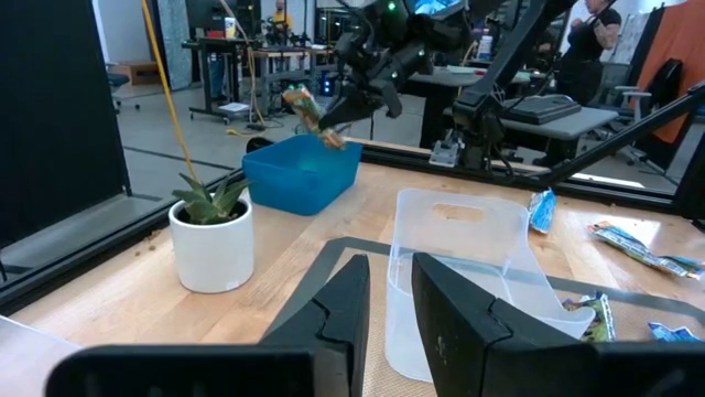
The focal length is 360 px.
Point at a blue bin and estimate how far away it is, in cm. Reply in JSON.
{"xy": [300, 172], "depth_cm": 49.7}
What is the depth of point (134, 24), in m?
4.227
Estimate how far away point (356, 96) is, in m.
0.533
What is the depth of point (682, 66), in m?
2.567
